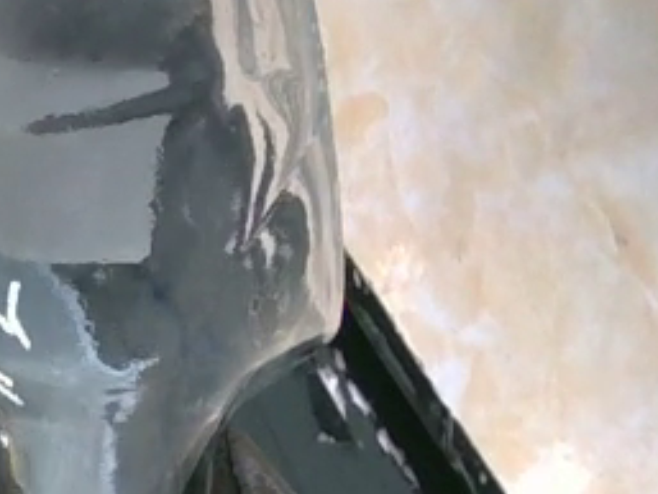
Question: Which lies at the greater depth: point x=528, y=93 or point x=303, y=29?
Answer: Point x=528, y=93

Question: I need to know: is point x=490, y=313 nearer the camera than point x=14, y=418 is? True or false?
Answer: False

Question: Based on this photo, what's the distance between point x=623, y=308 and point x=608, y=264?
Answer: About 1.0 cm

Question: How far is point x=14, y=418 away from point x=623, y=249?
Answer: About 15.7 cm

Question: How far does point x=623, y=308 lie from the point of view of this shot?
Answer: About 24.2 cm

Question: Depth reading at point x=623, y=249?
Answer: About 24.2 cm

Question: How far off is point x=608, y=264 from whoever took this picture?
Answer: About 24.6 cm

